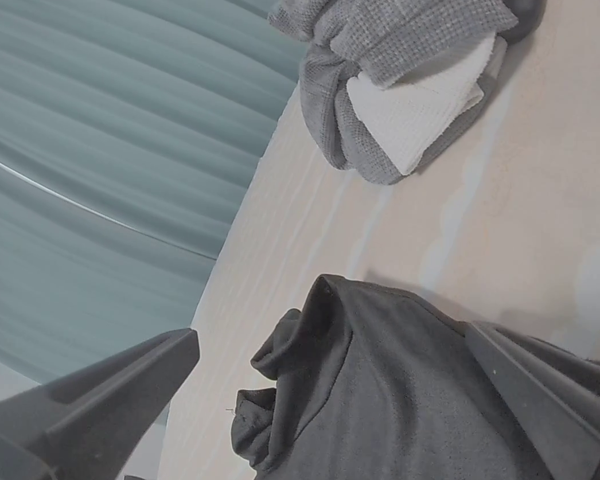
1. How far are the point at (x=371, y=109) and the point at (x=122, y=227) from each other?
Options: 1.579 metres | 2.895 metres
1.579 metres
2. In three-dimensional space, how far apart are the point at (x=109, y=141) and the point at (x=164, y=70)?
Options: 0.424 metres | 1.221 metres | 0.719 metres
0.424 metres
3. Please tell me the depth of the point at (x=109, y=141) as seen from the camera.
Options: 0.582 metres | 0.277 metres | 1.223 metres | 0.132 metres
1.223 metres
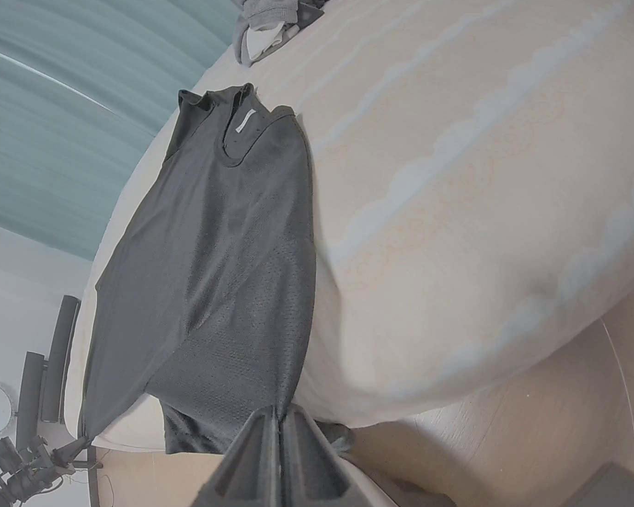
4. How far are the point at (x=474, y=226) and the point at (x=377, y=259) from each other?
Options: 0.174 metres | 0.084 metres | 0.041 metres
0.041 metres
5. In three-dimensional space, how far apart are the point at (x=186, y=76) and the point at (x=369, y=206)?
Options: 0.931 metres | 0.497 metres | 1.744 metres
1.744 metres
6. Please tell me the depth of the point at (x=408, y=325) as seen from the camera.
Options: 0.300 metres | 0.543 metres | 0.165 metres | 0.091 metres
0.091 metres
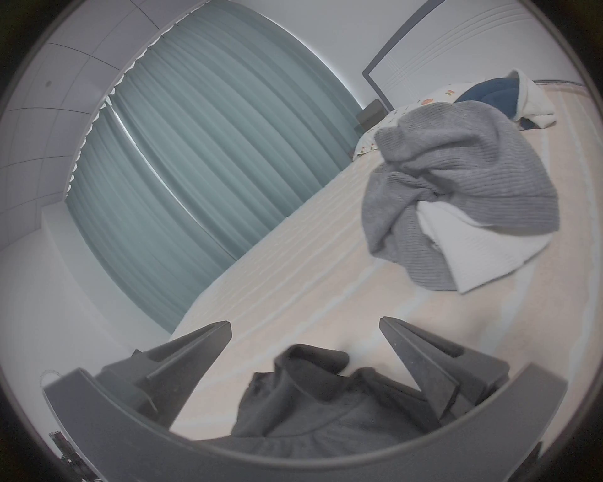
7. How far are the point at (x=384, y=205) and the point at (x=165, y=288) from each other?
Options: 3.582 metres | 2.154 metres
2.154 metres
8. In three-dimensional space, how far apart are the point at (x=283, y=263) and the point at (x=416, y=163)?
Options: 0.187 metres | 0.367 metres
0.367 metres
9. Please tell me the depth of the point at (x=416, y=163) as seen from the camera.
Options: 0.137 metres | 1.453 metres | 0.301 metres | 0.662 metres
0.137 metres
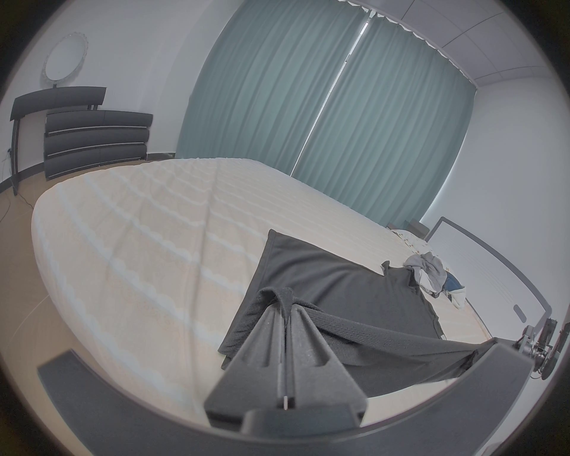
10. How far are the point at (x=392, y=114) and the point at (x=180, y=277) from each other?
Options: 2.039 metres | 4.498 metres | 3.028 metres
2.039 metres
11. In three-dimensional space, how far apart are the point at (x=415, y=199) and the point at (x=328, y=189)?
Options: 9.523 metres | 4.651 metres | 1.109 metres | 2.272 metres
1.109 metres
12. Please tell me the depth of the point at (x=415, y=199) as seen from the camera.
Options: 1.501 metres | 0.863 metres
1.501 metres
